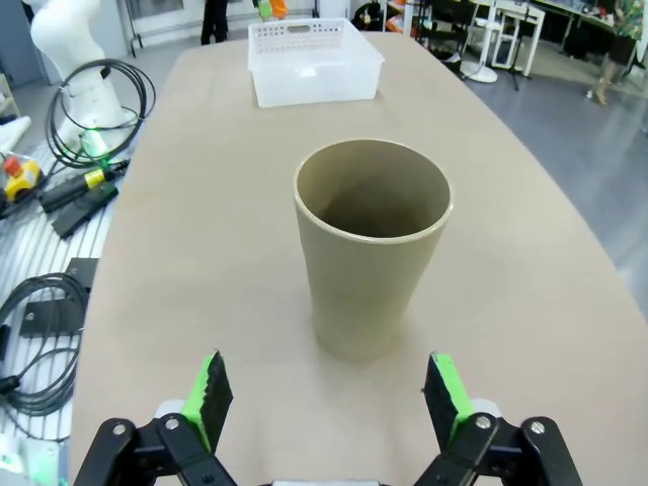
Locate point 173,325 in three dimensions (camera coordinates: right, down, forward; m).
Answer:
(-0.137, 0.063, 0.309)

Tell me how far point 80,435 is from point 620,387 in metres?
0.494

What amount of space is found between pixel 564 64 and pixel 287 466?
16.046ft

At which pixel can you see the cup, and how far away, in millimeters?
[372,254], 171 millimeters

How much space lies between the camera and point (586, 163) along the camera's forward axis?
1.991 meters

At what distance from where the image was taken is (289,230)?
38.2cm

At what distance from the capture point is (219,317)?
0.315 m

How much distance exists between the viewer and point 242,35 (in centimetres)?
334.4

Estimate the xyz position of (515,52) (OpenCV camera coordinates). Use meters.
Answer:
(1.728, -1.855, 2.675)

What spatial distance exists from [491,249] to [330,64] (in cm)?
35.0

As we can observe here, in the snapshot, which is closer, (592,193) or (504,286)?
(504,286)

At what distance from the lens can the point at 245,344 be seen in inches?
11.78

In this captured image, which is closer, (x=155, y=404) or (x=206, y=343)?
(x=155, y=404)

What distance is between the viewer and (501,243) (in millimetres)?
373

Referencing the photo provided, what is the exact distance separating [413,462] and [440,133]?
0.445 m

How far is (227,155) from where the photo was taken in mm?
469

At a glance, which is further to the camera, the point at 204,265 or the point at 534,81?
the point at 534,81

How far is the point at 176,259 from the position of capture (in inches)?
14.02
